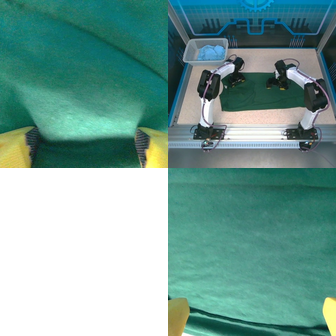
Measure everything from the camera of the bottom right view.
Expressed in the hand's own frame, the displacement to the dark green t-shirt at pixel (256, 238) is 0.1 cm right, 2.8 cm up and 5.4 cm forward.
